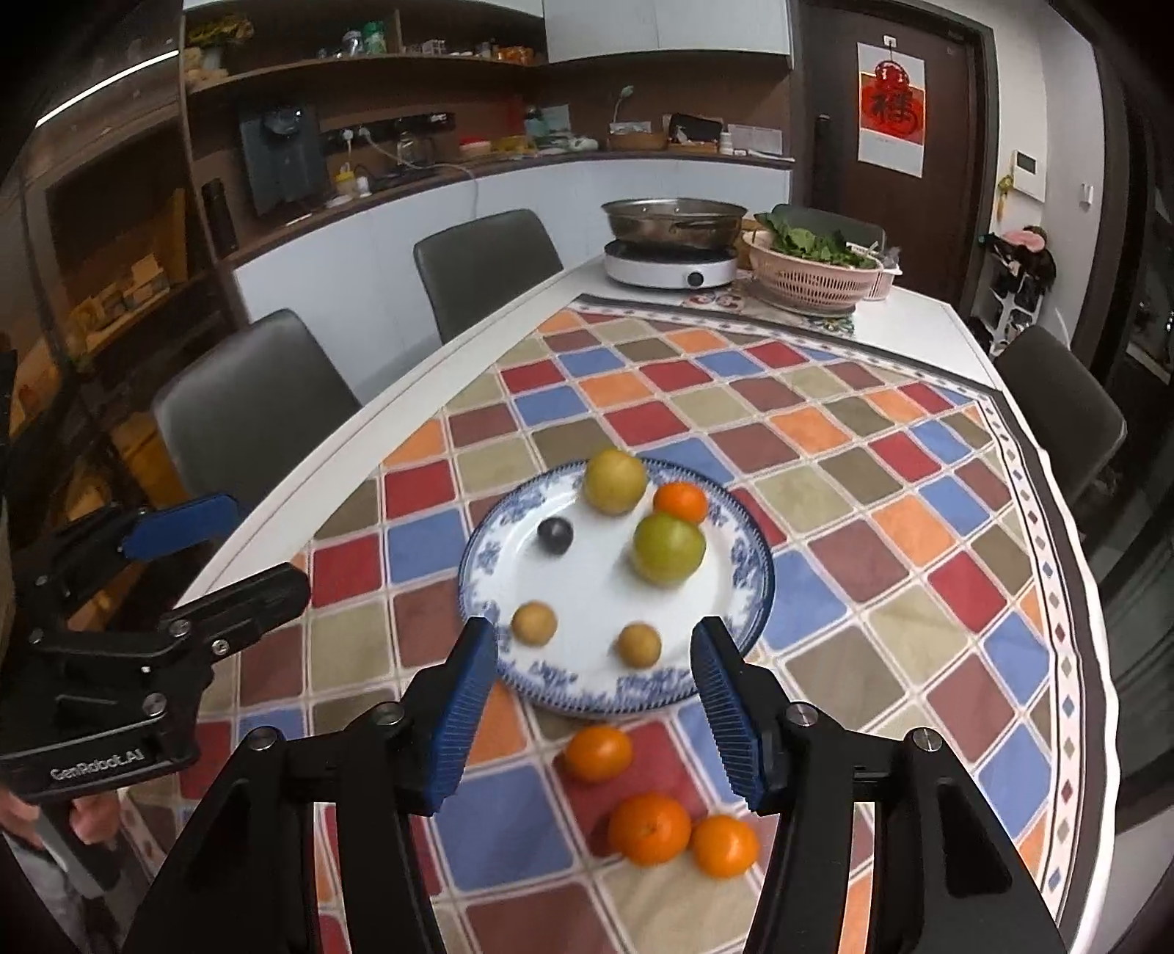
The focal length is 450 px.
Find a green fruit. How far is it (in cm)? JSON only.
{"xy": [666, 544], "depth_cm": 27.6}
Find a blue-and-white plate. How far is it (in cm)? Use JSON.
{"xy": [593, 591], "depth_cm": 30.2}
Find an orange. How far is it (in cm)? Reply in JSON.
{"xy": [650, 826], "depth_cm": 16.9}
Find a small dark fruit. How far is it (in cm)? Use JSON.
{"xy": [556, 534], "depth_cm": 31.7}
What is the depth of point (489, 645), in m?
0.118
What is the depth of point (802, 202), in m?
1.488
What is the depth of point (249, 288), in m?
0.649
